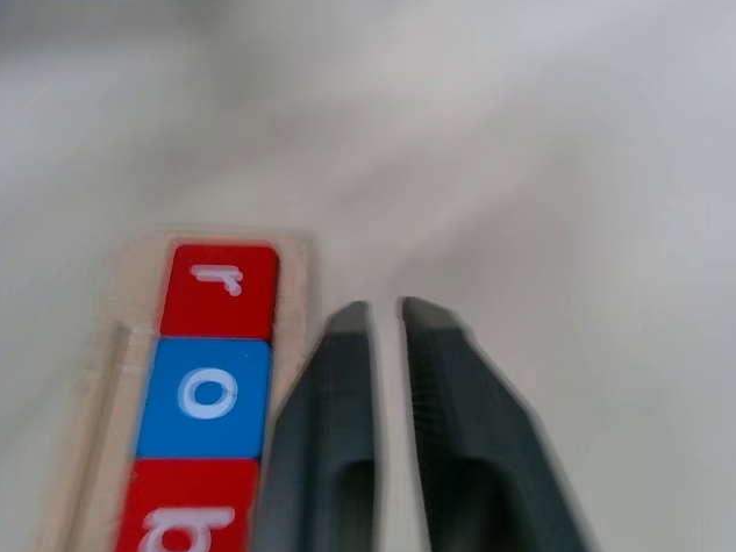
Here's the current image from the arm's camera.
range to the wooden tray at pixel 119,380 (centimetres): 12.3
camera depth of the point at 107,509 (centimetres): 10.8
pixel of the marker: no marker in this image
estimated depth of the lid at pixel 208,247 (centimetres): not in the image
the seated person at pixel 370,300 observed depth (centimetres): not visible
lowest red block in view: yes
